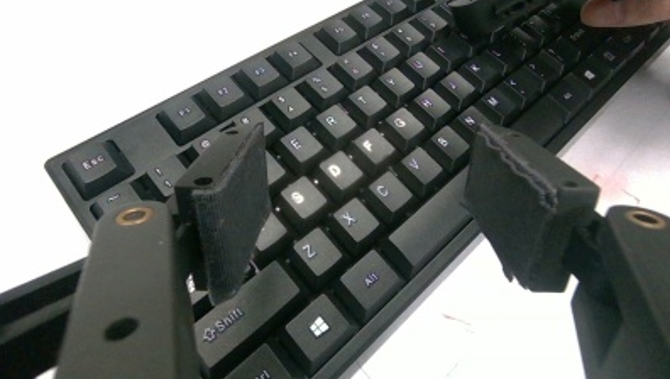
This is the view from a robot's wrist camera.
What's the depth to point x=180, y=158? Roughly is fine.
~14 cm
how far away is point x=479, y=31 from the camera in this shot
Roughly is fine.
~18 cm
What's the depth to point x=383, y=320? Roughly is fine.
~13 cm
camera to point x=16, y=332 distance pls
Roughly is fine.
~6 cm
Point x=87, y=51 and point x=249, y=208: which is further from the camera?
point x=87, y=51
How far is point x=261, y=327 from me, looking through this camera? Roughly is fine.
~12 cm
